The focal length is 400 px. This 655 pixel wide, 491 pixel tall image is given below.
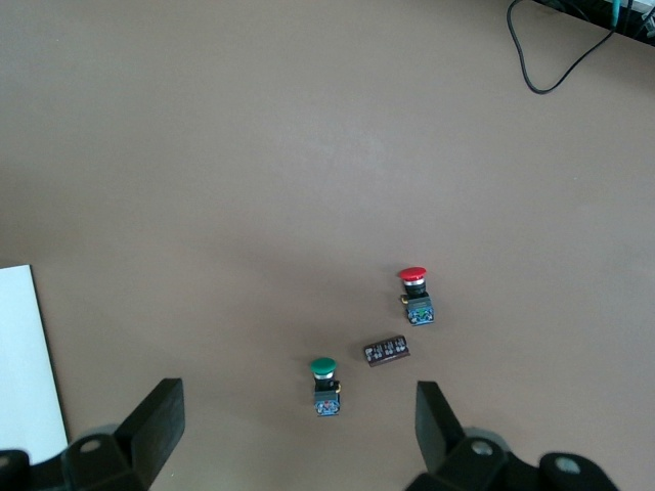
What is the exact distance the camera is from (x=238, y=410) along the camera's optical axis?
0.61m

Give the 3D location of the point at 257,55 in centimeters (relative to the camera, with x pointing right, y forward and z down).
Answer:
(-10.3, 55.6, -27.0)

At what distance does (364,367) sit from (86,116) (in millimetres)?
556

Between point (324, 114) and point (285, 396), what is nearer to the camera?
point (324, 114)

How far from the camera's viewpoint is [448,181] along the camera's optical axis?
1.849 feet

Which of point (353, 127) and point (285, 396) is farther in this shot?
point (285, 396)

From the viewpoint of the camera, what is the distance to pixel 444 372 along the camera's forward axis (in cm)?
59.4

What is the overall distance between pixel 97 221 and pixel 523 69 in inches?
25.70

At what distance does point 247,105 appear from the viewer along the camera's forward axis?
1.852 feet

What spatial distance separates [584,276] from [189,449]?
2.156 feet

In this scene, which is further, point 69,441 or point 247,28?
point 69,441

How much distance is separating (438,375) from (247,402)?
29.6 cm

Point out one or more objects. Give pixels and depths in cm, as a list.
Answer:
- small black block [388,353]: 56.9 cm
- green-capped button [325,384]: 58.2 cm
- red button [413,292]: 55.8 cm

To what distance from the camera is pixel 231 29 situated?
0.55m

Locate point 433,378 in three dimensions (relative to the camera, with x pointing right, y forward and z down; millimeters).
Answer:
(156, 596, 199)

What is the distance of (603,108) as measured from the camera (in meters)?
0.54

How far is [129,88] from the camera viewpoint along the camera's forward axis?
0.57m

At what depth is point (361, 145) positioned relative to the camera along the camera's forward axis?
0.56 metres
